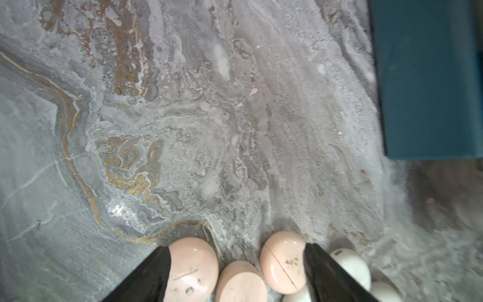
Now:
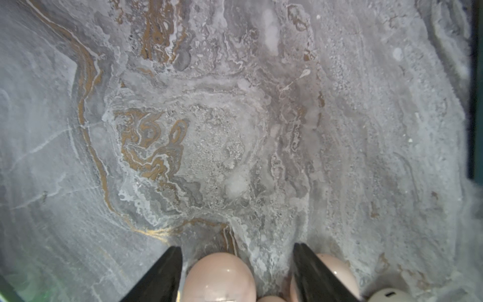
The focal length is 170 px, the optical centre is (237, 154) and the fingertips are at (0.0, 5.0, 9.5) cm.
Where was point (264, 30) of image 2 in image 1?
[217, 61]
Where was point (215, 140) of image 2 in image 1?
[187, 153]
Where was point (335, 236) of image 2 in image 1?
[293, 216]
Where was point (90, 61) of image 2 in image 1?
[69, 102]
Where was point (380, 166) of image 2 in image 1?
[320, 156]
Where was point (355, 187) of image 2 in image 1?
[303, 175]
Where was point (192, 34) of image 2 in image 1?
[157, 70]
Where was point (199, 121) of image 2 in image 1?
[171, 141]
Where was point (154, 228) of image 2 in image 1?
[143, 235]
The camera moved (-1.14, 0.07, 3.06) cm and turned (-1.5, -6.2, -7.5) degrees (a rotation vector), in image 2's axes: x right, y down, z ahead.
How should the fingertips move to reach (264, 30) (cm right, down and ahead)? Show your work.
Same point in image 1: (217, 61)
Lens distortion: small
Without the rotation = (217, 61) rotated by (1.5, 6.2, 7.5) degrees = (248, 55)
Disparity in y = 55 - 30 = 25 px
Pixels from centre = 55 - 154 = -99 px
Depth = (focal length × move down - pixels from centre × move ahead) / disparity = (170 × 0.07 - (-99) × 3.06) / 25 = (11.9 - (-302.94)) / 25 = 314.84 / 25 = 12.6 cm
Right of the camera ≈ 2.0 cm
Down from the camera ≈ -8.6 cm
From the fingertips = (right, down, depth) - fingertips = (2.0, -8.6, 12.6) - (0.0, 5.0, 9.5) = (2.0, -13.6, 3.1) cm
Between the fingers? no
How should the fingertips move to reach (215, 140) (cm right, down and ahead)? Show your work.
Same point in image 1: (187, 153)
Lens distortion: small
Without the rotation = (187, 153) rotated by (1.5, 6.2, 7.5) degrees = (207, 143)
Disparity in x = 207 - 215 = -8 px, too small to triangulate
Depth by eye ≈ 12.4 cm
Right of the camera = (x - centre x) × depth / focal length = (215 - 237) × 12.4 / 170 = -1.6 cm
Down from the camera = (y - centre y) × depth / focal length = (140 - 154) × 12.4 / 170 = -1.0 cm
From the fingertips = (right, down, depth) - fingertips = (-1.6, -1.0, 12.4) - (0.0, 5.0, 9.5) = (-1.6, -6.0, 2.9) cm
Between the fingers? no
